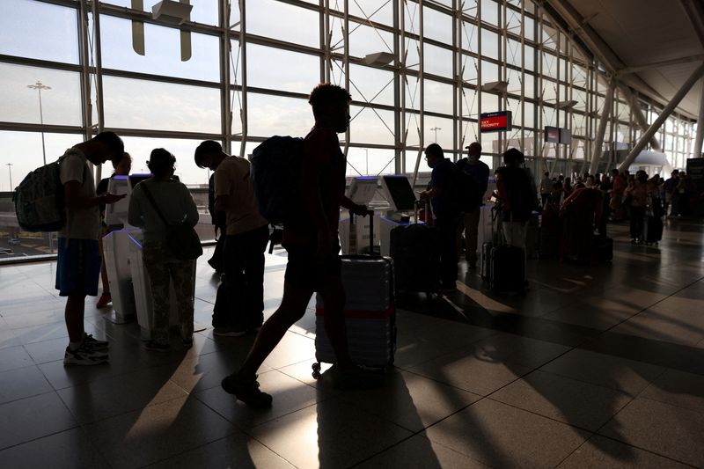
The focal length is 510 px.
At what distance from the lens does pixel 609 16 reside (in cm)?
1922

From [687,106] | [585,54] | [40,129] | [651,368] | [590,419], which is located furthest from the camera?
[687,106]

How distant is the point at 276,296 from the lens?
16.8 feet

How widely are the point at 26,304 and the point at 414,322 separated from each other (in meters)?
3.55

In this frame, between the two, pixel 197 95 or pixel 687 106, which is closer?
pixel 197 95

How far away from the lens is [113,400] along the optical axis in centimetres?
250

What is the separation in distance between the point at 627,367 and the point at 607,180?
970 cm

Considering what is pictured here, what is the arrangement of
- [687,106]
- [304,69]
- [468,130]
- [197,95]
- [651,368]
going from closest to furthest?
[651,368] < [197,95] < [304,69] < [468,130] < [687,106]

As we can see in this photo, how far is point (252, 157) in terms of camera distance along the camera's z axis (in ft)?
7.61

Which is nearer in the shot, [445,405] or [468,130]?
[445,405]

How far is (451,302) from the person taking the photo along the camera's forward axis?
15.1 feet

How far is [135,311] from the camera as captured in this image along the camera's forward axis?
13.3 feet

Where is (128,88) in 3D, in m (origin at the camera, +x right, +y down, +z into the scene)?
(-3.73, -2.44, 8.51)

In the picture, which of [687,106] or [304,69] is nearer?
[304,69]

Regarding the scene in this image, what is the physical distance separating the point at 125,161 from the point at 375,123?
880 cm

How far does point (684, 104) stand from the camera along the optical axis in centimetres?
3438

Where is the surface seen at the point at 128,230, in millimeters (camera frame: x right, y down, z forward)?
(-1752, -34, 3990)

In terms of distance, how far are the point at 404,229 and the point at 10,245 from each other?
6491mm

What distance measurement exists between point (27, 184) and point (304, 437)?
81.2 inches

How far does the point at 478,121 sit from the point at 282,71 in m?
7.73

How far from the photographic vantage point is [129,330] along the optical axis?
150 inches

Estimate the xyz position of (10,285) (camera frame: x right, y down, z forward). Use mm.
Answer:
(-3816, 570, 5695)

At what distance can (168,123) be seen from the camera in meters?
8.98
